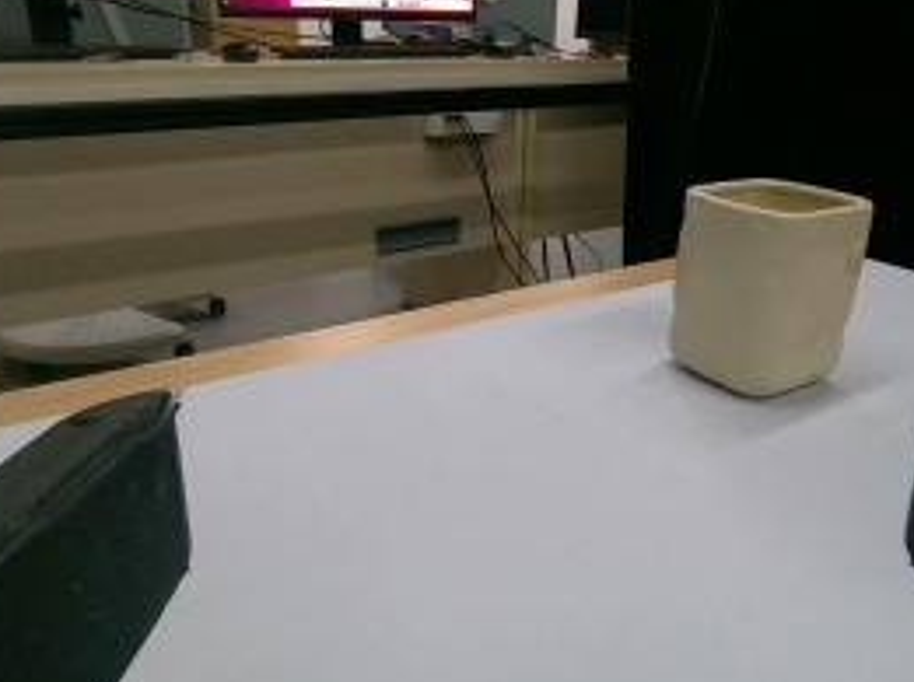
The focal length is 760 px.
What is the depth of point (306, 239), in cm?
157.5
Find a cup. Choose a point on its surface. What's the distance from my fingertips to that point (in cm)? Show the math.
Where the fingertips would meet: pixel (531, 421), depth ≈ 11.4 cm
Cup: pixel (772, 243), depth ≈ 39.3 cm
Forward = object depth - fingertip depth = 39.3 - 11.4 = 27.9 cm
Right of the fingertips ≈ 14.8 cm
Down from the fingertips ≈ -7.4 cm
Straight-line distance = √(forward² + right² + down²) = √(27.9² + 14.8² + (-7.4)²) = 32.4 cm
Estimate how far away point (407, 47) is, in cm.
182.4
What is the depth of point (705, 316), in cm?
43.5
